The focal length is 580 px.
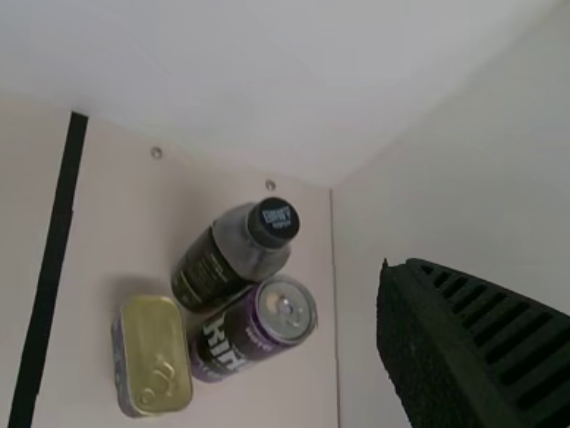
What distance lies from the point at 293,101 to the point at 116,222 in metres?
0.216

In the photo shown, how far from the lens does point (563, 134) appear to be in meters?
0.453

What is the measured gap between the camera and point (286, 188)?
69.9cm

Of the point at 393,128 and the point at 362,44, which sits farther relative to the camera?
the point at 393,128

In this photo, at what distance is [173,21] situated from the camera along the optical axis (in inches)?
19.66

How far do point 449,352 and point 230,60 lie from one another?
490 mm

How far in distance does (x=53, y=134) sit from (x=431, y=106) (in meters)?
0.383

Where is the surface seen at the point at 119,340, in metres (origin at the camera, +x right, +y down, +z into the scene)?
(-0.144, 0.110, 0.483)

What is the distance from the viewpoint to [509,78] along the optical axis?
0.517 meters

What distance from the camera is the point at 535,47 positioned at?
50.1 cm

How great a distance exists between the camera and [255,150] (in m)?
0.662

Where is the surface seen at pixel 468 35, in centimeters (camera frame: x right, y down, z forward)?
(15.6, -15.3, 52.2)

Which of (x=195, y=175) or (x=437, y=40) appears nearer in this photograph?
(x=437, y=40)

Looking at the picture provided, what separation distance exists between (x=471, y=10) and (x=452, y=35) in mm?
28

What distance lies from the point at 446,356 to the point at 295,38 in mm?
471

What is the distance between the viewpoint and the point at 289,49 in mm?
532

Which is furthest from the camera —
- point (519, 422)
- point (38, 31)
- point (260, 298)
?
point (38, 31)

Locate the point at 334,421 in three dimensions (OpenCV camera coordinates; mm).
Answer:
(51, 214, 593)

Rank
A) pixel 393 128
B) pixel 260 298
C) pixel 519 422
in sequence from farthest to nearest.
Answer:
pixel 393 128 → pixel 260 298 → pixel 519 422

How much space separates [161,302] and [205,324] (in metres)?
0.043

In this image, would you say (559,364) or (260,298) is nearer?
(559,364)

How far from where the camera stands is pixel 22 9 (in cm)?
47.8

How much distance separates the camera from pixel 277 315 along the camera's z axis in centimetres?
43.5
